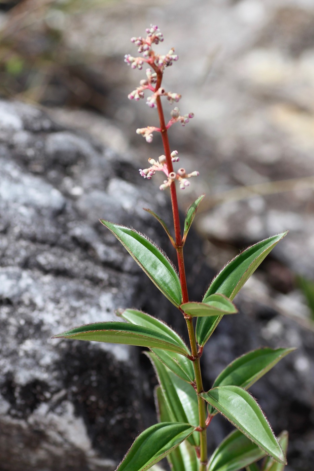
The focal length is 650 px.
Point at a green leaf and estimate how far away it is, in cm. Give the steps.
Pixel: (122, 335)
Edges: (54, 335), (184, 348)
Size in the image = √((184 − 54)² + (348 − 335)²) = 131 px
Real size ≈ 5.3 cm
Distance from the camera = focal length × real size ÷ size in the image = 650 × 5.3 ÷ 131 = 26.3 cm
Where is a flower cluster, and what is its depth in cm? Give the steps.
Pixel: (155, 102)
Edges: (147, 29), (170, 185)
Size in the image = √((170 − 147)² + (185 − 29)²) = 158 px
Real size ≈ 6.1 cm
Distance from the camera = focal length × real size ÷ size in the image = 650 × 6.1 ÷ 158 = 25.1 cm
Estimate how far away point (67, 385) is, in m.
0.357
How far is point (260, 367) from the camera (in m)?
0.313
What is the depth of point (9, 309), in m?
0.368
